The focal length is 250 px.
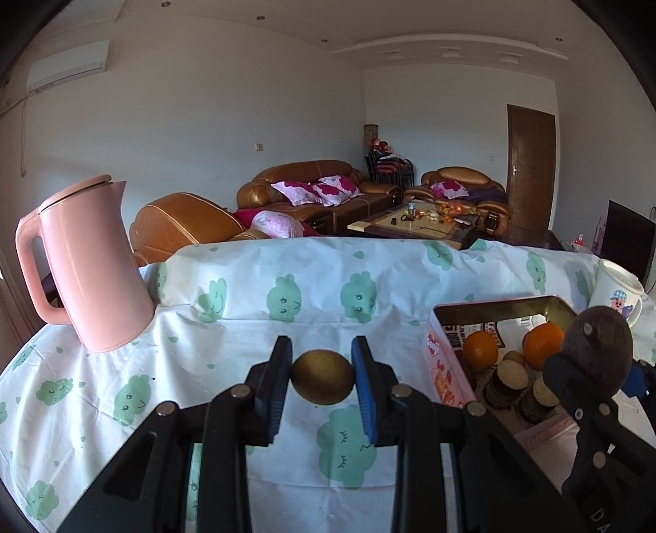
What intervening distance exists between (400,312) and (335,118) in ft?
13.125

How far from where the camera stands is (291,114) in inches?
106.73

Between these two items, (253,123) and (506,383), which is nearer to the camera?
(506,383)

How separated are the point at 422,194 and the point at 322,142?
5.290 feet

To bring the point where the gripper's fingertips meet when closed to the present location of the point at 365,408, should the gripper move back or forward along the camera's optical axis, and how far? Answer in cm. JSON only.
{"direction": "back", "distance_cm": 5.2}

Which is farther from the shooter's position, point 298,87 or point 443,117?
point 443,117

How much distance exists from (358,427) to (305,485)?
0.061 m

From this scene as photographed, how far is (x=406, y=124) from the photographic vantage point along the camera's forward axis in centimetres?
359.8

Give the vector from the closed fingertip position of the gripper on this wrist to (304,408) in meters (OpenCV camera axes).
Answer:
(-0.013, 0.069, 0.055)

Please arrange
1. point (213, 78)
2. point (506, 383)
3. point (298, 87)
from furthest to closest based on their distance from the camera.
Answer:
point (298, 87)
point (213, 78)
point (506, 383)

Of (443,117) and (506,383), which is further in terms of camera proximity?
(443,117)

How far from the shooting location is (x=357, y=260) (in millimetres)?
312

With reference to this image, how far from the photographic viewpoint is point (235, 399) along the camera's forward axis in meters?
0.072

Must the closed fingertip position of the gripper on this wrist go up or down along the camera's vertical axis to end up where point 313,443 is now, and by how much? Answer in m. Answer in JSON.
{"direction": "down", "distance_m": 0.084}

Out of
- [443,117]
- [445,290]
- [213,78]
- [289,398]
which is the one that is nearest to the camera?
[289,398]

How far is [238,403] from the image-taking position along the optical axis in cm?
7.0

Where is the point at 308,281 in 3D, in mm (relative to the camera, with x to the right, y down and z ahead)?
(-15, 1, 314)

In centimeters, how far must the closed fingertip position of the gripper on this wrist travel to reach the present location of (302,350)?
12.3

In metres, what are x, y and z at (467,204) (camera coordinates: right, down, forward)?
(1.870, -0.970, 2.700)

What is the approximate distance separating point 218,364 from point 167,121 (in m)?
2.450

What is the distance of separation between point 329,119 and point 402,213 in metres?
2.355

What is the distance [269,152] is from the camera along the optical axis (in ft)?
8.709

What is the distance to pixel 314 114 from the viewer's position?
2993 millimetres

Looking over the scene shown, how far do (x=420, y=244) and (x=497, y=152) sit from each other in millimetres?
4264

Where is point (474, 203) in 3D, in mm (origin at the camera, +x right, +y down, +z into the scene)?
(2049, -1018, 2771)

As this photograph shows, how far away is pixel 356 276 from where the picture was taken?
30.3 centimetres

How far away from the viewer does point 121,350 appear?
0.239 metres
